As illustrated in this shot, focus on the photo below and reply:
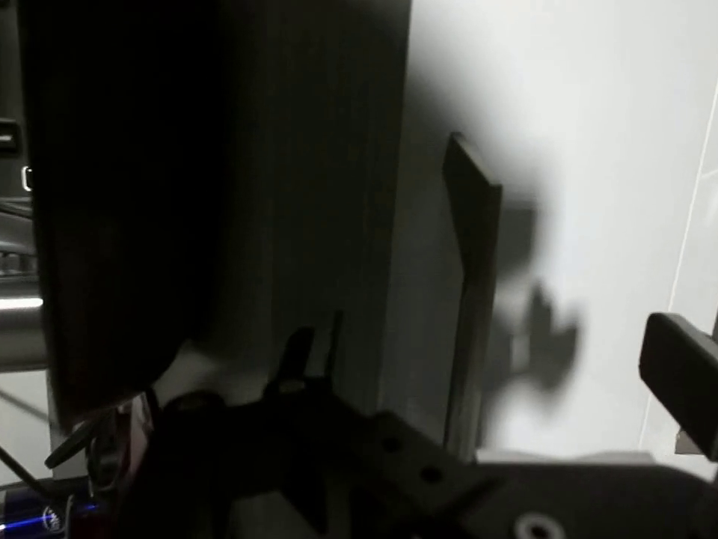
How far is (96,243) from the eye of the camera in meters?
0.172

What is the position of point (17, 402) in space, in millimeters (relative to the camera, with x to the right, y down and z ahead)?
(-448, 175, 746)

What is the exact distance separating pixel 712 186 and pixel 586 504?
0.904 ft

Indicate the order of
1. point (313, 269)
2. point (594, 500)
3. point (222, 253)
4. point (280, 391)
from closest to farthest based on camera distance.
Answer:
point (594, 500), point (280, 391), point (313, 269), point (222, 253)

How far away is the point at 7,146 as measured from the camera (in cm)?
47.9

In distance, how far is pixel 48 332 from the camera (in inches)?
6.80

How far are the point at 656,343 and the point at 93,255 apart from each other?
16.8 centimetres

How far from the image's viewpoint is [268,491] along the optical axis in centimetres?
11.6

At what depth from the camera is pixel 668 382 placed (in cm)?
14.4

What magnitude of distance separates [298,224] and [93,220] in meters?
0.063

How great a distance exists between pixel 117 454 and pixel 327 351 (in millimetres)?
546

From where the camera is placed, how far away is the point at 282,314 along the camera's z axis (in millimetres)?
166

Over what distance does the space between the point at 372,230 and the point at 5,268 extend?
458 mm

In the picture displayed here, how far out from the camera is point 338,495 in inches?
3.83

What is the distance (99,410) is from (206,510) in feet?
0.474

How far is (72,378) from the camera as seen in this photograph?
186mm

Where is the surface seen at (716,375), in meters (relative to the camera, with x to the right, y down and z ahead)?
(0.083, 0.025, 0.124)

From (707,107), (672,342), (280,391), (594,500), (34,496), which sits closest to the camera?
(594,500)

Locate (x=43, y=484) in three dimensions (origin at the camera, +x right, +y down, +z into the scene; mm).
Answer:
(-362, 248, 651)

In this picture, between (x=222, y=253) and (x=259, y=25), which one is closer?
(x=259, y=25)

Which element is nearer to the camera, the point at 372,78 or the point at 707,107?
the point at 372,78

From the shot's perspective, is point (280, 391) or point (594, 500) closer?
point (594, 500)

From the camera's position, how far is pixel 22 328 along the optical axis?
0.516 metres
